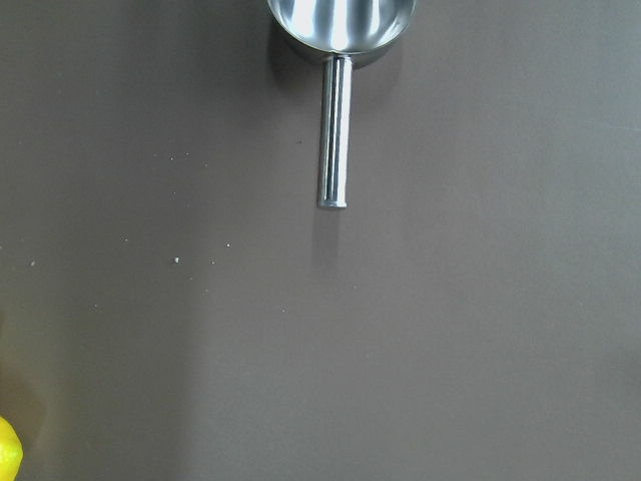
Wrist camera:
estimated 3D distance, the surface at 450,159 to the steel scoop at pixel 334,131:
106 millimetres
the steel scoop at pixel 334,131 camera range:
285 millimetres
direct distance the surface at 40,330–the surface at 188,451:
134 millimetres
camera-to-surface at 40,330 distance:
321 millimetres
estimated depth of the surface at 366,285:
341 millimetres
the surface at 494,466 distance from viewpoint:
353 millimetres
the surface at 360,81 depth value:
337 millimetres
